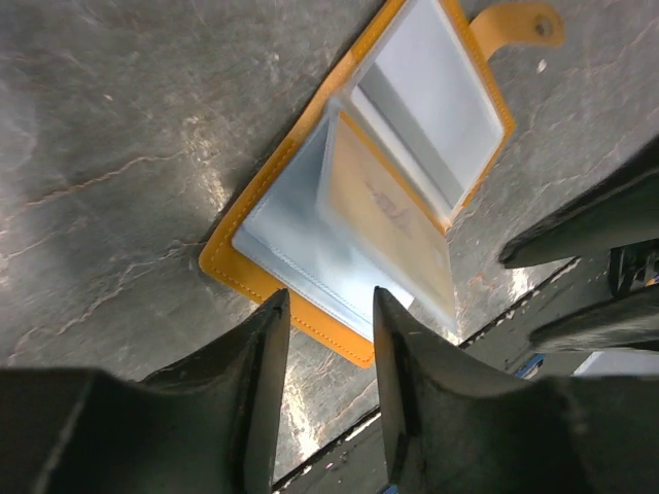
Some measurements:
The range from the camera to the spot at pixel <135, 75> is 12.2 centimeters.
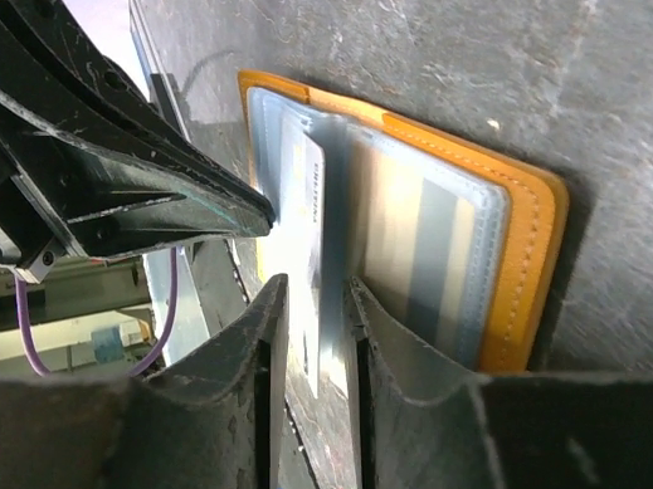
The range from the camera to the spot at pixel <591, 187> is 8.3 centimeters.
